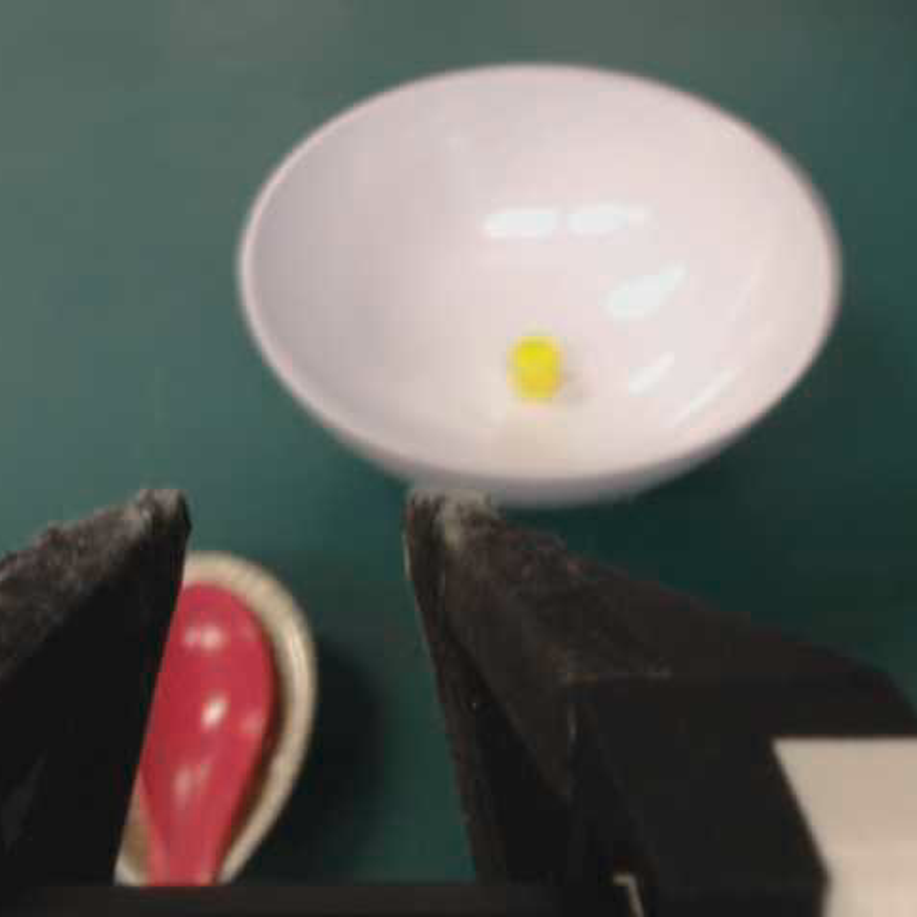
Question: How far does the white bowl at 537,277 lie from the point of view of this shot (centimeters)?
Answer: 39

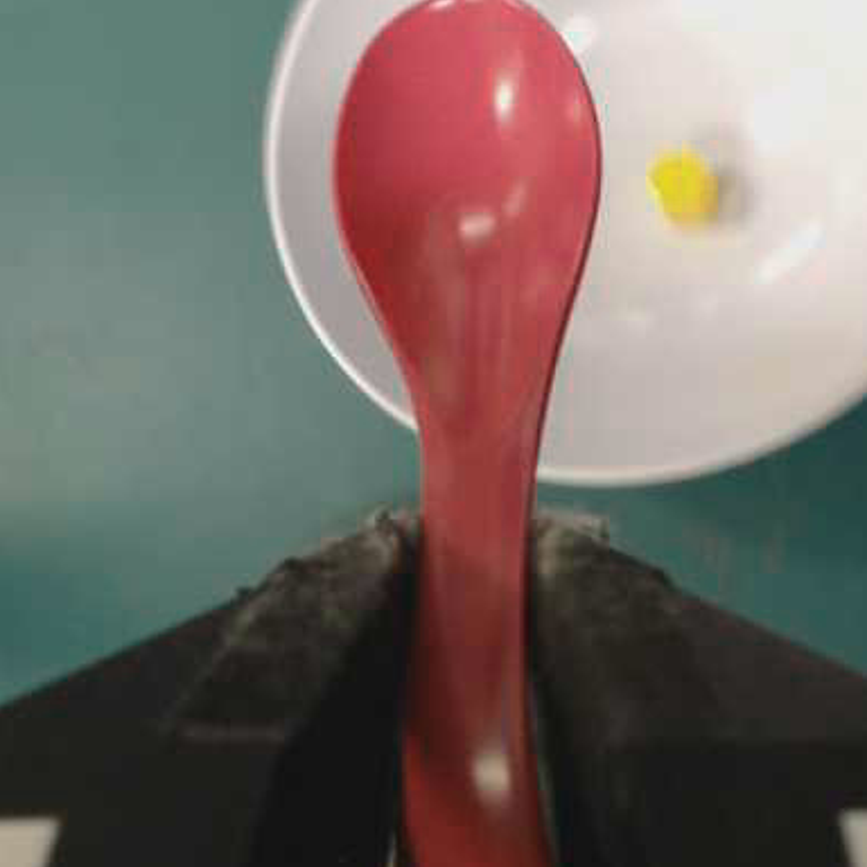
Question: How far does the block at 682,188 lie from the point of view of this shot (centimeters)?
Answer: 33

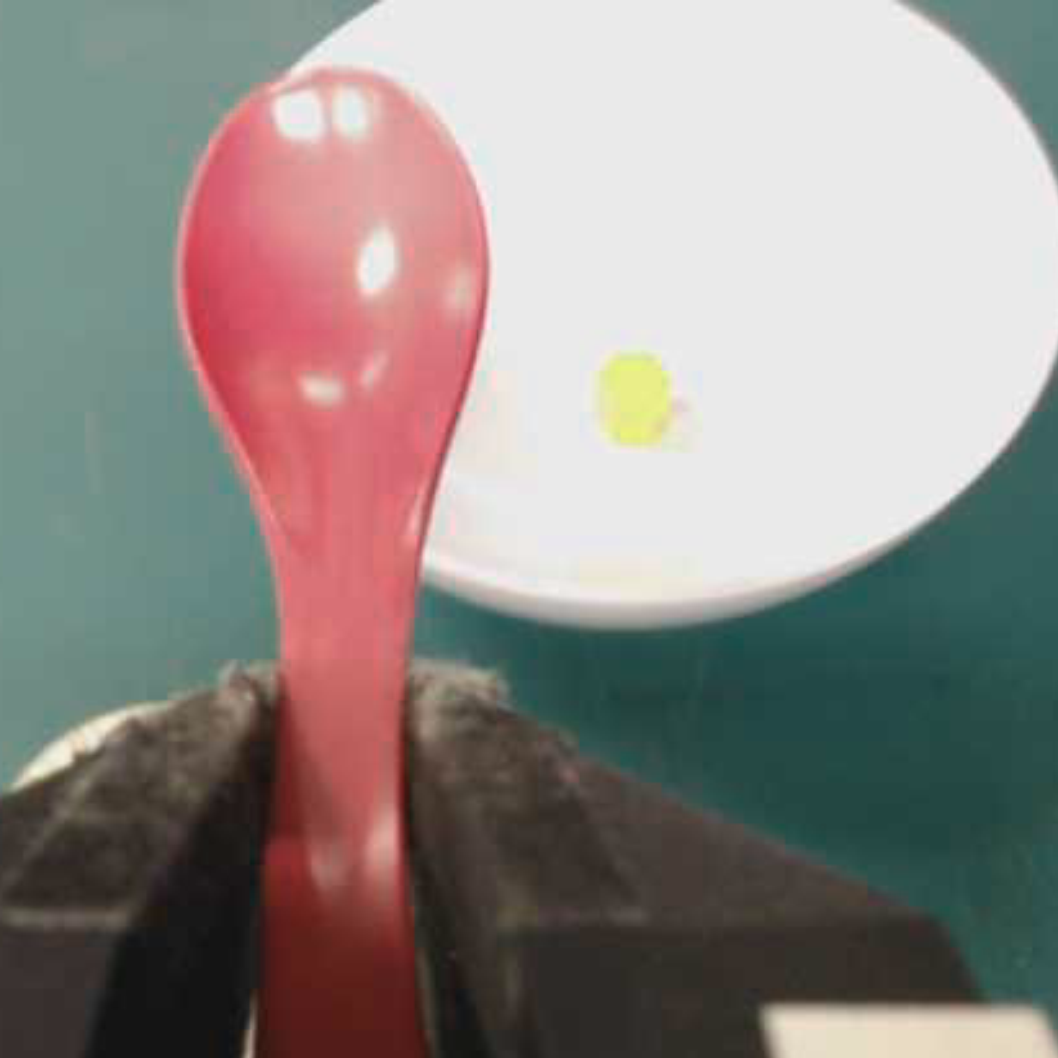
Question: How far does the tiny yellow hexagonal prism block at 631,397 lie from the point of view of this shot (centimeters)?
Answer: 34

